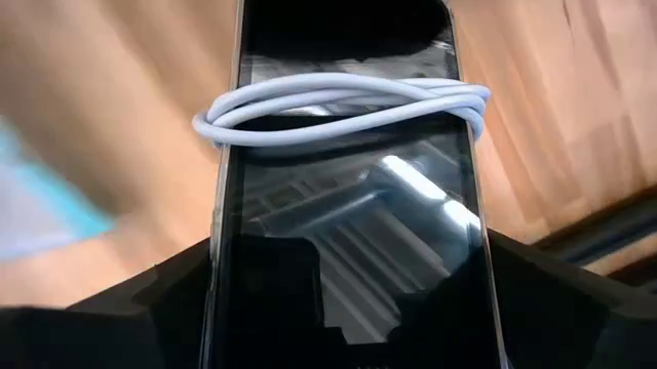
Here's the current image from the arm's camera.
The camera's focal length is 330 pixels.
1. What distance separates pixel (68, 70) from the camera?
20.1 cm
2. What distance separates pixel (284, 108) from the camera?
9.3 cm
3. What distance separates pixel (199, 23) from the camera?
19.8 cm
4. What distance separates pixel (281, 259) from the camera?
8.8 cm
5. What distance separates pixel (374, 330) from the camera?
8.6 cm
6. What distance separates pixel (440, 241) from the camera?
9.3 cm
